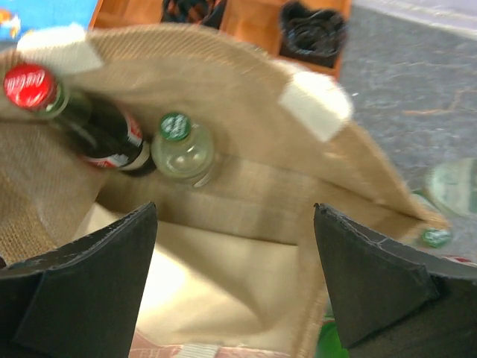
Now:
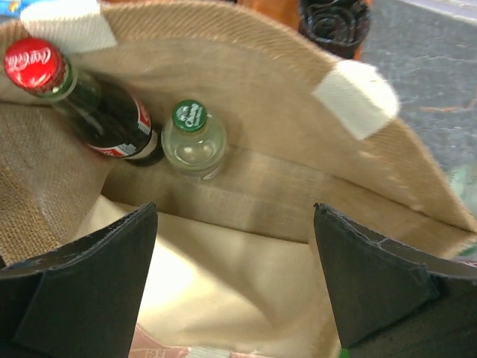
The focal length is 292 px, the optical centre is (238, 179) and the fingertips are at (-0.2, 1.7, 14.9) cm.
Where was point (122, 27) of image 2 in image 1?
[107, 51]
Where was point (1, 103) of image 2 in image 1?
[1, 121]
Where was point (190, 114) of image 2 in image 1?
[176, 125]
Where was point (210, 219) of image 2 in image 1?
[203, 225]
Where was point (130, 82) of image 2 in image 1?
[120, 98]
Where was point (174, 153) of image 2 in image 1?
[165, 162]
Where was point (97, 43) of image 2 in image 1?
[85, 65]
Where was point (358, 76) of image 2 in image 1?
[313, 85]
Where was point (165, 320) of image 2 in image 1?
[159, 321]
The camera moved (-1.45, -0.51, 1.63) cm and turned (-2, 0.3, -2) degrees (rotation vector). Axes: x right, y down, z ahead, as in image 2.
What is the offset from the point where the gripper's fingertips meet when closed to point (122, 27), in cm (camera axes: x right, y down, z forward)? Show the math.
In image 1: (107, 51)
Lens distortion: small
Corrected for the turn = (107, 51) rotated by (2, -0.3, 2) degrees = (108, 34)
Parallax in x = 108 - 122 = -14 px
Pixels from centre = 108 - 238 = -130 px
Depth = (focal length · move right - pixels from centre · move ahead) / parallax = (292 · (-1.45) - (-130) · 1.63) / (-14) = (-423.4 - (-211.9)) / (-14) = -211.5 / (-14) = 15.1 cm
Right of the camera ≈ -6.1 cm
Down from the camera ≈ -8.0 cm
From the fingertips = (right, down, depth) - fingertips = (-6.1, -8.0, 15.1) - (-0.2, 1.7, 14.9) = (-5.9, -9.7, 0.2) cm
Would the fingertips close on that exact spot? no
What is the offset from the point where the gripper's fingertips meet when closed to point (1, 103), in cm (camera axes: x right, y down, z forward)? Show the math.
In image 1: (1, 121)
Lens distortion: small
Corrected for the turn = (1, 121) rotated by (2, -0.3, 2) degrees = (-1, 102)
Parallax in x = -1 - 1 = -2 px, too small to triangulate
Depth by eye ≈ 17.5 cm
Right of the camera ≈ -14.4 cm
Down from the camera ≈ -4.7 cm
From the fingertips = (right, down, depth) - fingertips = (-14.4, -4.7, 17.5) - (-0.2, 1.7, 14.9) = (-14.2, -6.4, 2.6) cm
Would the fingertips close on that exact spot? no
